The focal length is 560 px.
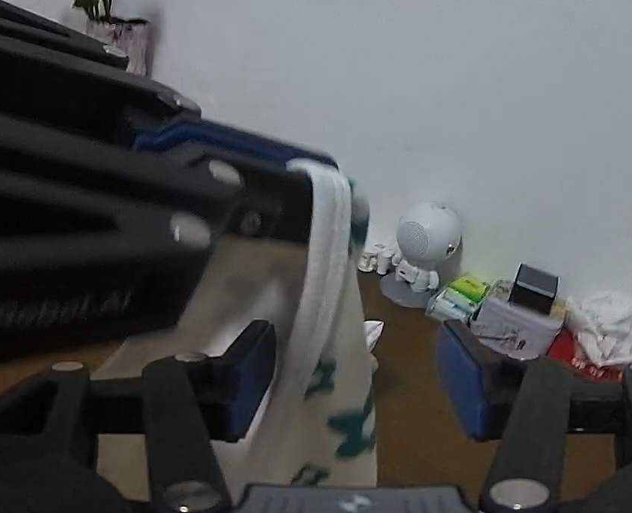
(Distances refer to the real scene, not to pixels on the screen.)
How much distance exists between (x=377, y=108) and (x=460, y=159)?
0.461 feet

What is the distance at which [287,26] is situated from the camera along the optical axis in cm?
80.7

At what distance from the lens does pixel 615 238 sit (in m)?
0.625

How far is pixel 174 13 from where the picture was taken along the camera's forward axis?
3.088ft

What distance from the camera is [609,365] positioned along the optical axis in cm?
60.6

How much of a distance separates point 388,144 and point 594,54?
0.315 metres

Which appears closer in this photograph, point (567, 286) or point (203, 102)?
point (567, 286)

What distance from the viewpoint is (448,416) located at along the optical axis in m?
0.579

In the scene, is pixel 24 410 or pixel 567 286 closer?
pixel 24 410

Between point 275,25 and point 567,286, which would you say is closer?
point 567,286

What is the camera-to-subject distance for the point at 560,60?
0.593m

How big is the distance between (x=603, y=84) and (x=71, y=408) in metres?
0.660

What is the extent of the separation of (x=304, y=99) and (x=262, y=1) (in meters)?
0.176

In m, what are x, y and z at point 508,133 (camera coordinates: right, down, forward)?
(0.243, -0.154, 0.666)

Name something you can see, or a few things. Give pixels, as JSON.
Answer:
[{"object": "cream garment", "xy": [336, 363]}]

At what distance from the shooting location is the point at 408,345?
67.8cm

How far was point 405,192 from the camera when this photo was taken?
0.784 meters

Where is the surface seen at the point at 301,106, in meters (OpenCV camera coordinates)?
(-0.024, -0.231, 0.841)
